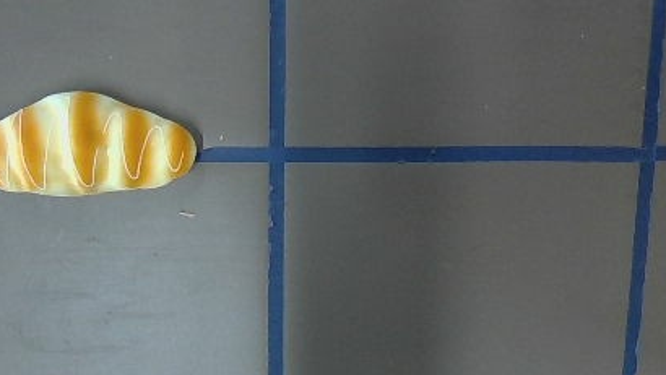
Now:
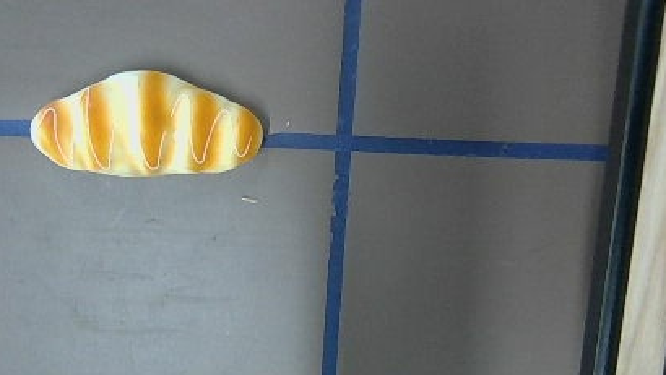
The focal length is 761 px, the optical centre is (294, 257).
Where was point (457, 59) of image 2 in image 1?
[382, 68]
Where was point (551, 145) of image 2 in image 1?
[479, 147]
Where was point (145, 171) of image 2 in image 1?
[81, 189]
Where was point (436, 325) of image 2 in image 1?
[378, 330]
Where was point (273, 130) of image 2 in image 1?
[207, 145]
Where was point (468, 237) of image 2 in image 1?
[404, 241]
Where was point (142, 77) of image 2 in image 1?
[73, 97]
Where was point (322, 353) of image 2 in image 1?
[268, 363]
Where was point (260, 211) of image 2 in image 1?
[199, 225]
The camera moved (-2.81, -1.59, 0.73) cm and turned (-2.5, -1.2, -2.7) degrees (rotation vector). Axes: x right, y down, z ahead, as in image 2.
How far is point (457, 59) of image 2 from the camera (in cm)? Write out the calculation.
Same point in image 1: (382, 68)
Lens distortion: small
Corrected for the turn = (382, 68) rotated by (2.5, 1.2, 2.7) degrees = (409, 37)
Disparity in x = 409 − 457 = -48 px
Pixels from centre = 409 − 294 = 115 px
Depth = (focal length × move right − pixels from centre × move ahead) ÷ disparity = (761 × (-2.81) − 115 × 0.73) ÷ (-48) = (-2138.41 − 83.95) ÷ (-48) = -2222.36 ÷ (-48) = 46.3 cm
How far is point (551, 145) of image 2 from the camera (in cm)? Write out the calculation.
Same point in image 1: (479, 147)
Lens distortion: small
Corrected for the turn = (479, 147) rotated by (2.5, 1.2, 2.7) degrees = (503, 122)
Disparity in x = 503 − 551 = -48 px
Pixels from centre = 503 − 294 = 209 px
Depth = (focal length × move right − pixels from centre × move ahead) ÷ disparity = (761 × (-2.81) − 209 × 0.73) ÷ (-48) = (-2138.41 − 152.57) ÷ (-48) = -2290.98 ÷ (-48) = 47.7 cm
